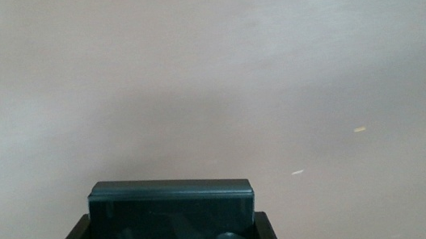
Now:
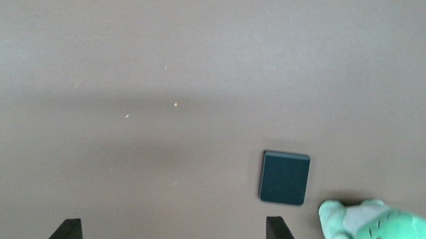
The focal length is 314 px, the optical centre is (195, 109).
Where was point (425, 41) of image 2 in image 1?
out of view
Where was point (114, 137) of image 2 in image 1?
[289, 210]
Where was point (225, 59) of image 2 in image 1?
[404, 44]
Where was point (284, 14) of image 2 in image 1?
out of view
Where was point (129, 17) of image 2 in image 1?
[250, 43]
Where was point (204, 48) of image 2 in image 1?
[370, 41]
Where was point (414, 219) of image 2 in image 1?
out of view
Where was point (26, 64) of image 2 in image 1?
[132, 163]
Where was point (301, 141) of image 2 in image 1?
out of view
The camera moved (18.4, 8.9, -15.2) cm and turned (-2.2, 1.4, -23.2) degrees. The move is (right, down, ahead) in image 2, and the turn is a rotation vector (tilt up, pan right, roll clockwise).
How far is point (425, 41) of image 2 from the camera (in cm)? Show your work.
Match in image 1: out of view, so can't triangulate
Depth by eye: about 46.5 cm
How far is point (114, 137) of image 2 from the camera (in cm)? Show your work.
Match in image 1: (289, 210)
Lens distortion: small
Without the rotation = (289, 210) rotated by (2.2, -1.4, 23.2) degrees = (236, 223)
Parallax in x = 236 - 114 = 122 px
Pixels from centre = 236 - 195 = 41 px
Depth = (focal length * move right - pixels from centre * move ahead) / parallax = (314 * 18.4 - 41 * (-15.2)) / 122 = (5777.6 - (-623.2)) / 122 = 6400.8 / 122 = 52.5 cm
